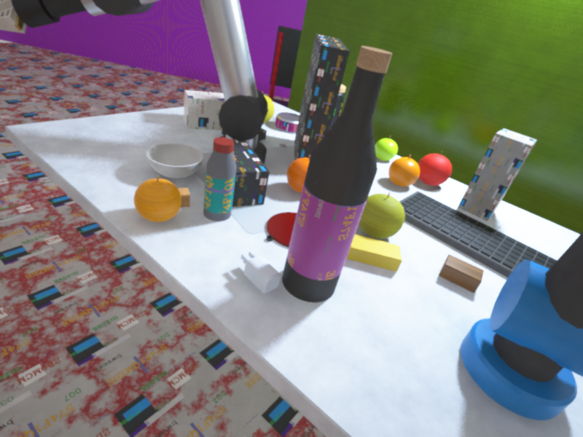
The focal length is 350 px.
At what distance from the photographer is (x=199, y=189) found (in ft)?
2.12

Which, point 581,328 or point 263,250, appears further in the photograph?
point 263,250

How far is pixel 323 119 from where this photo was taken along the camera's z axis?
2.378ft

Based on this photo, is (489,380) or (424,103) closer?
(489,380)

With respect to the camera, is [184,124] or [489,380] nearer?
[489,380]

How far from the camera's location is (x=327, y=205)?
38.5 centimetres

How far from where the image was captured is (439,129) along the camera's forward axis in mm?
1066

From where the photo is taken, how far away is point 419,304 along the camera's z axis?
19.70 inches

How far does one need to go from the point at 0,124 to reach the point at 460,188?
2612 millimetres

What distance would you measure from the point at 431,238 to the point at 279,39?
5.481 feet

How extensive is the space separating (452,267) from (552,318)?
8.25 inches

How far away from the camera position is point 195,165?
0.64m

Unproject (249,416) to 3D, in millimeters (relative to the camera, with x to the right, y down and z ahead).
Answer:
(-119, 563, 1003)

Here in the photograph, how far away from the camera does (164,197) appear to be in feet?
1.67

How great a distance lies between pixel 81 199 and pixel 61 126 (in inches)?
11.47

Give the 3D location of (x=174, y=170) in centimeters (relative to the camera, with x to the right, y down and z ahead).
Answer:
(-20.7, -8.4, 62.5)

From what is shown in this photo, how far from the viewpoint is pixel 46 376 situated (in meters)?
0.99

